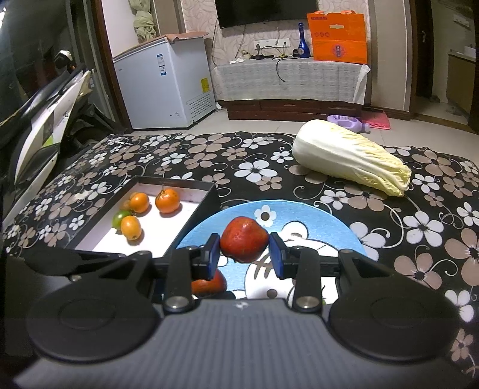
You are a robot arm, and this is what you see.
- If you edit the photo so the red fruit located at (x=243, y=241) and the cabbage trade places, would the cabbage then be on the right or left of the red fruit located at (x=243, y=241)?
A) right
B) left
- B
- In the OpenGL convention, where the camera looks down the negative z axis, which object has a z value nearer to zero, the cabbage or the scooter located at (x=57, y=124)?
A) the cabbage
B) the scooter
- A
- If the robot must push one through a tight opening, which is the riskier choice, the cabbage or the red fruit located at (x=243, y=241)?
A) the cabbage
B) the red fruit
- A
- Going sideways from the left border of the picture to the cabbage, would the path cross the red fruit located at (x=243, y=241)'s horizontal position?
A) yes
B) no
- A
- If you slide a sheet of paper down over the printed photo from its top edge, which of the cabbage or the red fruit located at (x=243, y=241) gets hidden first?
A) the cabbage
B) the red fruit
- A
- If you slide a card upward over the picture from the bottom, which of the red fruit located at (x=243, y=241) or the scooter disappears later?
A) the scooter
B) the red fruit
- A
